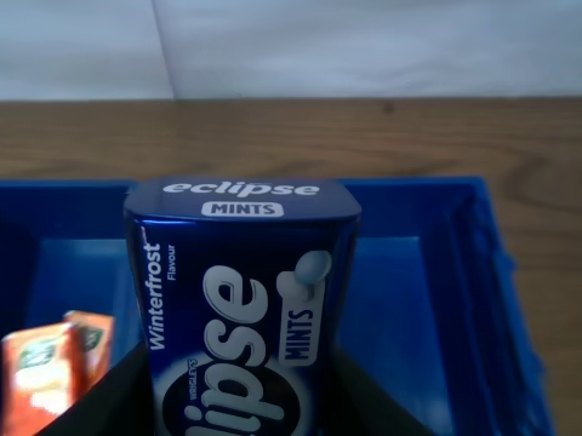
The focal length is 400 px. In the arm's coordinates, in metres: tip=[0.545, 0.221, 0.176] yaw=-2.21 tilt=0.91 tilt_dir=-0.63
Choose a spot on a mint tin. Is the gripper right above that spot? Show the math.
Mint tin: pixel (243, 291)
Going straight down, the gripper lands at: (247, 343)
Gap right in the image ≈ 0.000 m
Gap up in the image ≈ 0.004 m
Image right, in the arm's axes = (cos(yaw), sin(yaw)) = (cos(-2.21), sin(-2.21)) = (-0.597, -0.803)
Image up, in the arm's axes = (-sin(yaw), cos(yaw)) = (0.803, -0.597)
Move = gap right × image right + gap up × image up = 0.000 × (-0.597, -0.803) + 0.004 × (0.803, -0.597) = (0.003, -0.002) m
Goal = tip + move = (0.545, 0.221) + (0.003, -0.002) = (0.548, 0.219) m
Length of the move = √(0.003² + (-0.002)²) = 0.004 m
Lined up (within 0.02 m)? 0.004 < 0.02, so yes
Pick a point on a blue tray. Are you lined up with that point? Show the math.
Blue tray: pixel (454, 206)
Going straight down, the gripper lands at: (247, 343)
Gap right in the image ≈ 0.125 m
Gap up in the image ≈ 0.099 m
Image right, in the arm's axes = (cos(yaw), sin(yaw)) = (cos(-2.21), sin(-2.21)) = (-0.597, -0.803)
Image up, in the arm's axes = (-sin(yaw), cos(yaw)) = (0.803, -0.597)
Move = gap right × image right + gap up × image up = 0.125 × (-0.597, -0.803) + 0.099 × (0.803, -0.597) = (0.005, -0.159) m
Goal = tip + move = (0.545, 0.221) + (0.005, -0.159) = (0.550, 0.062) m
Length of the move = √(0.005² + (-0.159)²) = 0.159 m
Lined up (within 0.02 m)? 0.159 ≥ 0.02, so no
